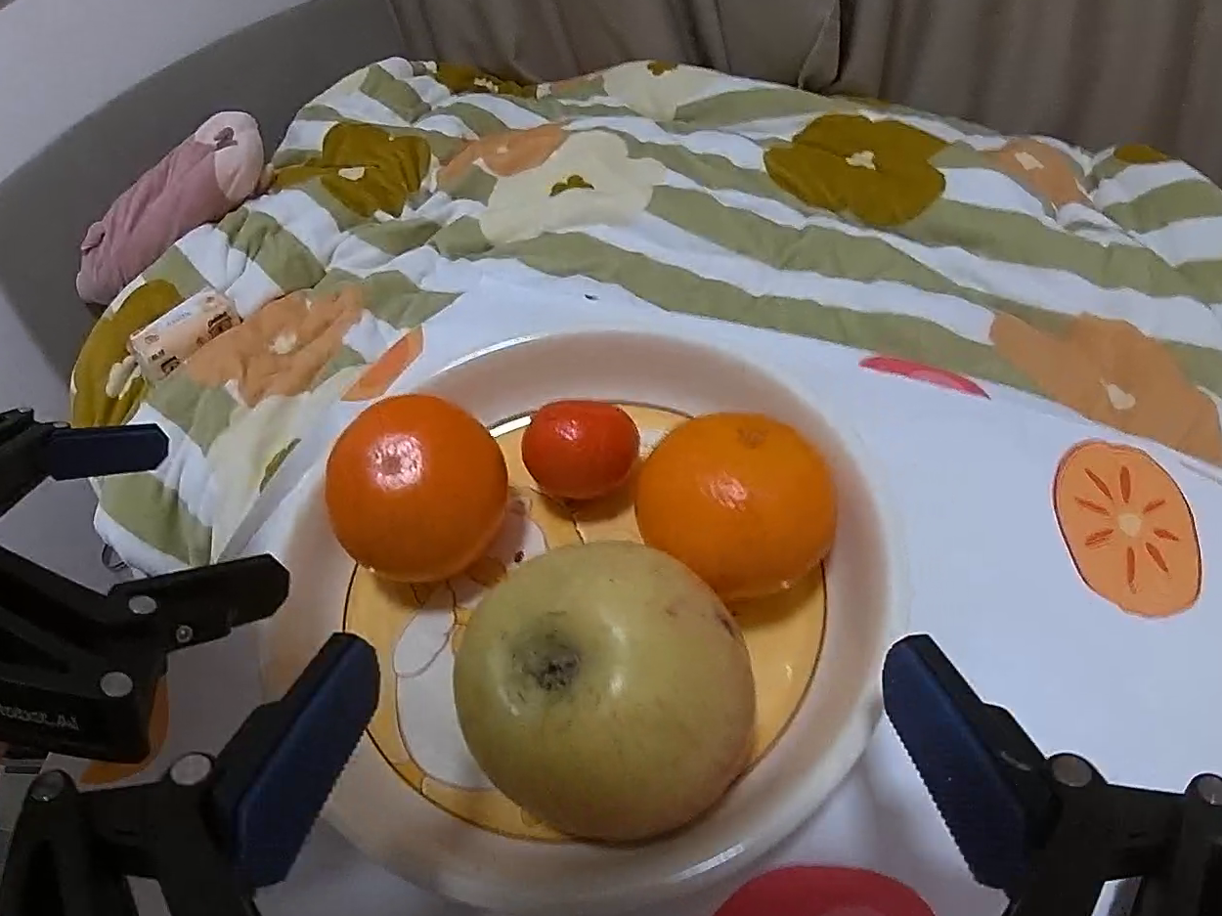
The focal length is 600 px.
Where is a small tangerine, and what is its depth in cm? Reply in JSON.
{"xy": [580, 450], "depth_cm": 18.9}
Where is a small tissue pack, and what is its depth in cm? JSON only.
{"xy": [184, 335], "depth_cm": 59.9}
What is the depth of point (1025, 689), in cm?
14.9
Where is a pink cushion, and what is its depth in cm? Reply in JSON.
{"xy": [169, 198], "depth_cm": 65.9}
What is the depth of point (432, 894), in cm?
13.6
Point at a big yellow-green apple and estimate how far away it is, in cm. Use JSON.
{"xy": [609, 687], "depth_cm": 10.9}
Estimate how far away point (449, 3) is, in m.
1.07
